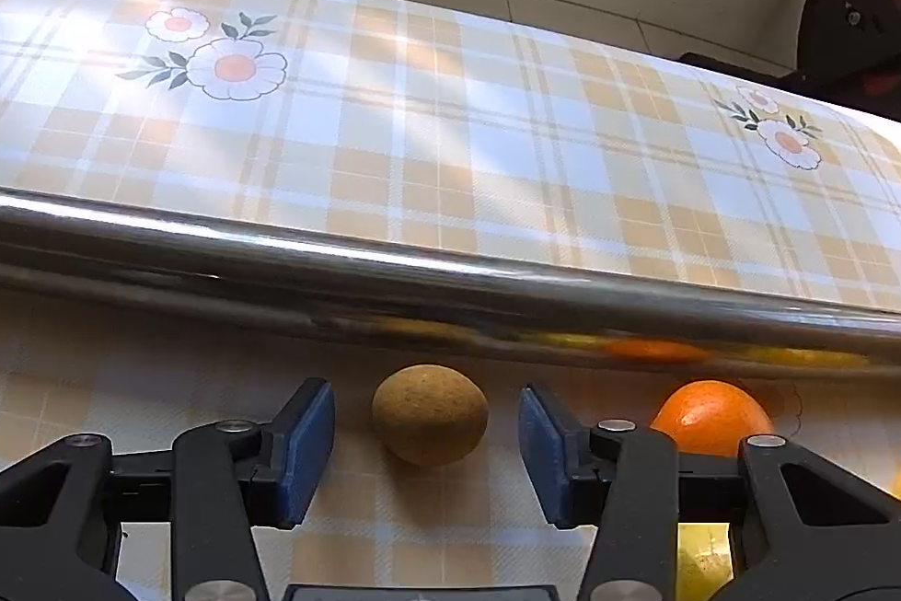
### Tapping the small orange seen at (709, 414) on its right side as the camera sees it: will that move the small orange seen at (709, 414) away from the small brown fruit seen at (427, 410)?
A. no B. yes
A

### Shifting the small orange seen at (709, 414) which way, left or right in the camera view, would widen the horizontal gap between it and the small brown fruit seen at (427, 410)?
A. left B. right
B

